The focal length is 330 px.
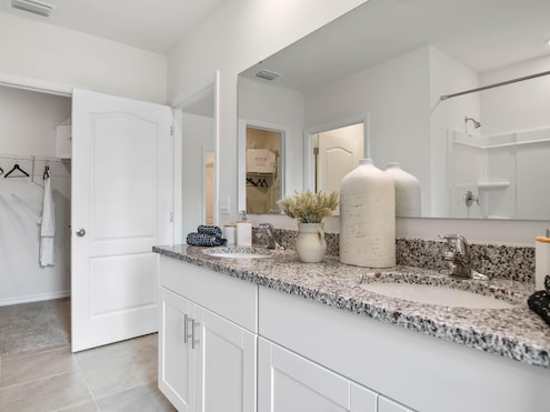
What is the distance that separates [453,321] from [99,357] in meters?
2.52

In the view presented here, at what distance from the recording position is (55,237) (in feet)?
12.4

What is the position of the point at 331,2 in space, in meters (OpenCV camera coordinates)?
(0.26, -0.94, 1.55)

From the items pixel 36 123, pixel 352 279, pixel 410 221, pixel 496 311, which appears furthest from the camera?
pixel 36 123

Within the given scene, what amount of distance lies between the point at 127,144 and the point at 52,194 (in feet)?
5.93

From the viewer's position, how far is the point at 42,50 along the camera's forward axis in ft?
8.05

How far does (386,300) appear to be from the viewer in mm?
766

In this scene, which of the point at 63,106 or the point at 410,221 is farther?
the point at 63,106

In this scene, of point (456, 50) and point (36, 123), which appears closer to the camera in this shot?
point (456, 50)

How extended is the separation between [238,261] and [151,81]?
2405mm

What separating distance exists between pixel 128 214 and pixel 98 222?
0.78 feet

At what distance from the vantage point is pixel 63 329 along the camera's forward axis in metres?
2.85

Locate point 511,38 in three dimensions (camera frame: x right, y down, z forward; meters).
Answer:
(0.72, -0.51, 1.05)

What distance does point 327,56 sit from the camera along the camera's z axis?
62.5 inches

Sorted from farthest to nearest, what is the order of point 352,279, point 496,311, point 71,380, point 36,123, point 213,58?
point 36,123 > point 213,58 > point 71,380 > point 352,279 > point 496,311

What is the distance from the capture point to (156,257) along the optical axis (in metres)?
2.83

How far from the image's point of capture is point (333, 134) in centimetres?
156

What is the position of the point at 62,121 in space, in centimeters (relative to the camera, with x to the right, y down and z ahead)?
(-234, -93, 352)

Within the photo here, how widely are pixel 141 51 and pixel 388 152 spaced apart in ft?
8.54

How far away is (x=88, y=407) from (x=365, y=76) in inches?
85.8

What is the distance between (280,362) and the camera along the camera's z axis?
982 mm

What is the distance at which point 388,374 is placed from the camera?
2.35ft

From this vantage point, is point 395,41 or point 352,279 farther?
point 395,41
